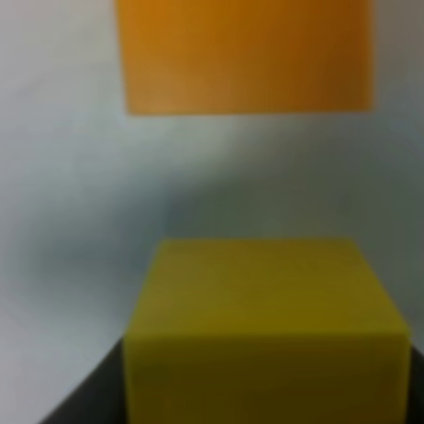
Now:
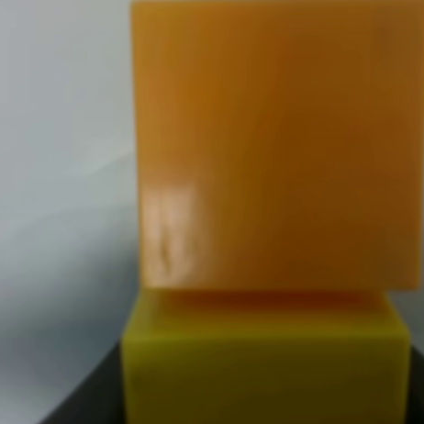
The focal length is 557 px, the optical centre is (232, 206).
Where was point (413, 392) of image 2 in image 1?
on the gripper
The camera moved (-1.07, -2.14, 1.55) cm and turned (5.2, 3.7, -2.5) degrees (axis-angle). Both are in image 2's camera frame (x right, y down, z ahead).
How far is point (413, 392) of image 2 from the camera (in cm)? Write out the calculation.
Match in image 1: it moves with the camera, so can't triangulate
Estimated depth ≈ 11.2 cm
